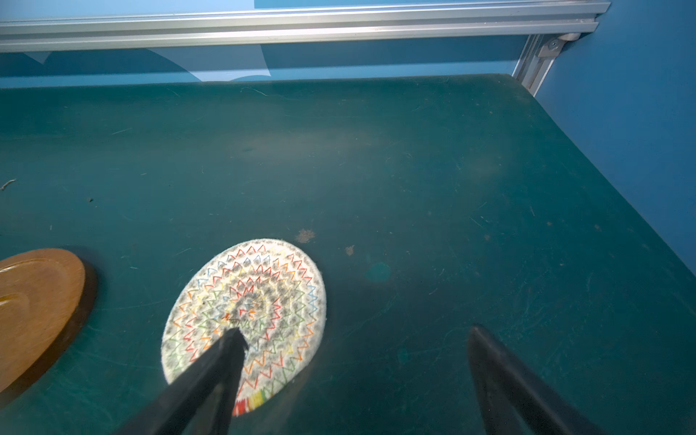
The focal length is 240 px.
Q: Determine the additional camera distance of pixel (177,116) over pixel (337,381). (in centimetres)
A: 18.5
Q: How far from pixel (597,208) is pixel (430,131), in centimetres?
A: 17.2
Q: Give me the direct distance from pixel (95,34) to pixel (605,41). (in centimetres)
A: 63.3
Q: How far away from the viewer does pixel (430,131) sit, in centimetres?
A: 30.0
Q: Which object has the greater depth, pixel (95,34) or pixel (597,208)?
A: pixel (95,34)
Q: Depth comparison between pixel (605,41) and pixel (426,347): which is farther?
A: pixel (605,41)
